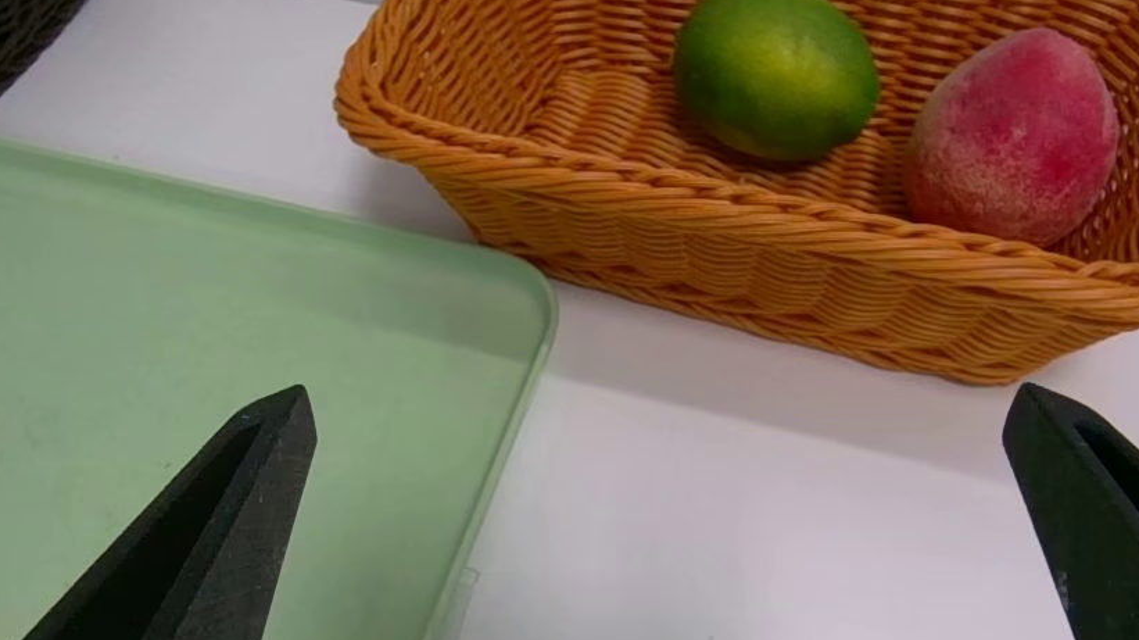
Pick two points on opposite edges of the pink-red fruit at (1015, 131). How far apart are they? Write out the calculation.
Real size ≈ 6.6 cm
Endpoints: (921, 113), (1114, 151)
Size in the image = √((1114 - 921)² + (151 - 113)²) = 197 px
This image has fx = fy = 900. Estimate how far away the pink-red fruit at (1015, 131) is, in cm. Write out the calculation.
Depth = focal length · real size / size in the image = 900 · 6.6 / 197 = 30.2 cm
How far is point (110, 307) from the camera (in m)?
0.350
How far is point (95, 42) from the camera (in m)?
0.449
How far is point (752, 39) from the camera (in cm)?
34.1
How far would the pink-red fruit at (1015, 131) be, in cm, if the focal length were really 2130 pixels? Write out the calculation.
Depth = focal length · real size / size in the image = 2130 · 6.6 / 197 = 71.4 cm
